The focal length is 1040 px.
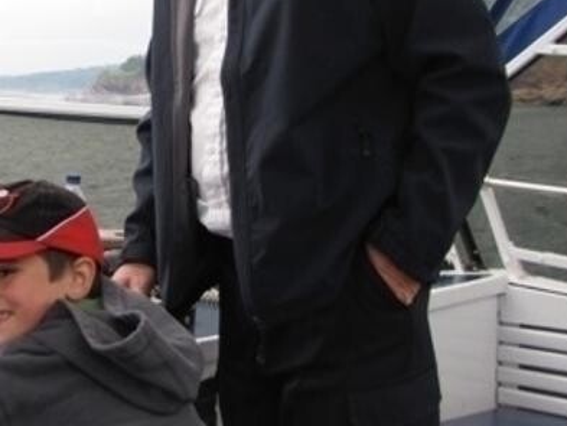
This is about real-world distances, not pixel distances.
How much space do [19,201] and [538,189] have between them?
84.8 inches

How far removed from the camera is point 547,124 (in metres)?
3.77

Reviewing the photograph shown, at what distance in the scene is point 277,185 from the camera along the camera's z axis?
138cm

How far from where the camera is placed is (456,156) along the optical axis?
1403 millimetres

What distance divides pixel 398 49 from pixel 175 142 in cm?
35

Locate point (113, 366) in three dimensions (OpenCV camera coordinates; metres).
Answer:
(-0.21, 0.19, 1.27)

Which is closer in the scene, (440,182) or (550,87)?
(440,182)

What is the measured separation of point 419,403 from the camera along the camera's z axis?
1.51 metres

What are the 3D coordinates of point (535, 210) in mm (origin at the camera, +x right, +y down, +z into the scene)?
(812, -15, 3560)

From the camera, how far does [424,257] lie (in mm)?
1392

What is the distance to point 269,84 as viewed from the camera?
138 cm

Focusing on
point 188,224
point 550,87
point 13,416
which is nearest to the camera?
point 13,416

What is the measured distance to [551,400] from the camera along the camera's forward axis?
3049mm

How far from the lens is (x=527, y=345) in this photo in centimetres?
309

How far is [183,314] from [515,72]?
191 centimetres

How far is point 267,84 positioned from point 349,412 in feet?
1.51

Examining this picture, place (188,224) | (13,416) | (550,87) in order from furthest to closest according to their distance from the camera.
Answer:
(550,87) > (188,224) > (13,416)

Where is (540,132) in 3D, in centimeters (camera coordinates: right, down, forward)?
(88, -29, 377)

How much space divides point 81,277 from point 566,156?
2.76 m

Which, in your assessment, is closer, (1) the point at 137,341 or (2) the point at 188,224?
(1) the point at 137,341

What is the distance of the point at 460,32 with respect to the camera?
1.40 m

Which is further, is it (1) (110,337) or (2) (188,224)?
(2) (188,224)

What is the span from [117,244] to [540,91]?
201cm
